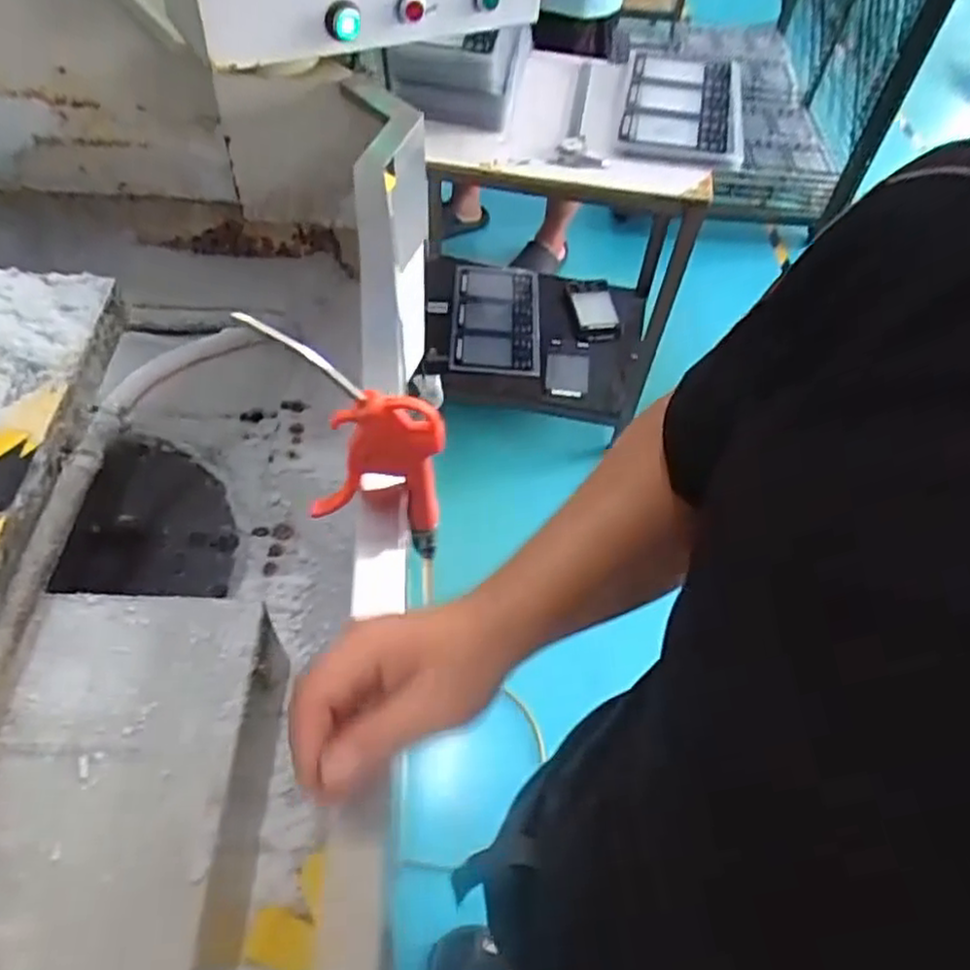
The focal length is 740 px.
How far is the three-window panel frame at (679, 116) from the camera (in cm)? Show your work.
Edges: (621, 105), (742, 121)
Actual size ≈ 23.2 cm
Size in pixels = √((742 − 621)² + (121 − 105)²) = 122 px
Distance = focal length × actual size / size in pixels = 740 × 23.2 / 122 = 140.7 cm
